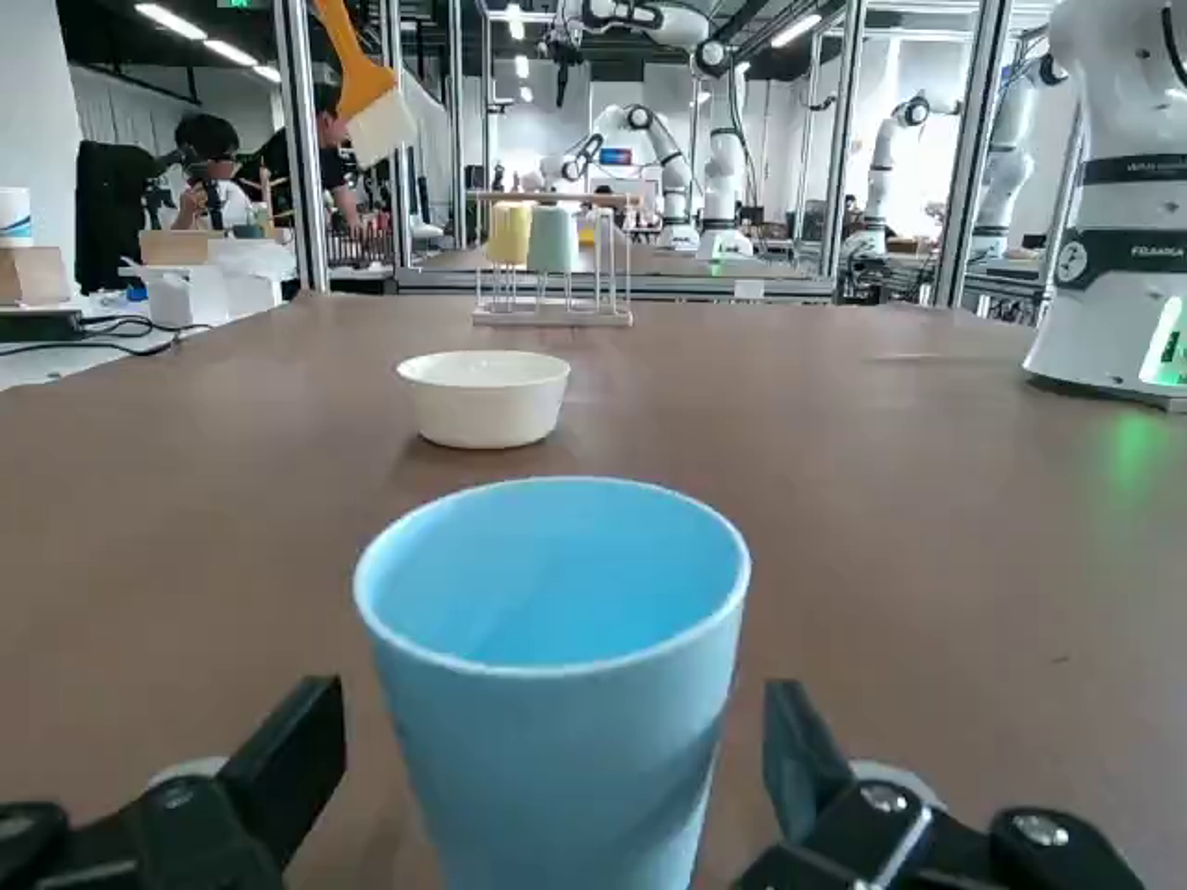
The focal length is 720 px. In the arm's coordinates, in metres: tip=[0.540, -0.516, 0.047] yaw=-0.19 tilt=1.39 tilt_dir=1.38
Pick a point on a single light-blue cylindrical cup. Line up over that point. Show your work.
Single light-blue cylindrical cup: pixel (553, 686)
Spot straight below the gripper: (560, 870)
Gap right in the image ≈ 0.001 m
Gap up in the image ≈ -0.037 m, ignoring height (the point only appears above the landing spot because of the viewpoint)
Image right, in the arm's axes = (cos(yaw), sin(yaw)) = (cos(-0.19), sin(-0.19)) = (0.982, -0.189)
Image up, in the arm's axes = (-sin(yaw), cos(yaw)) = (0.189, 0.982)
Move = gap right · image right + gap up · image up = 0.001 · (0.982, -0.189) + (-0.037) · (0.189, 0.982) = (-0.006, -0.037) m
Goal = tip + move = (0.540, -0.516) + (-0.006, -0.037) = (0.534, -0.553) m
Distance to move = √((-0.006)² + (-0.037)²) = 0.037 m
Already lined up (within 0.02 m)? 0.037 ≥ 0.02, so no
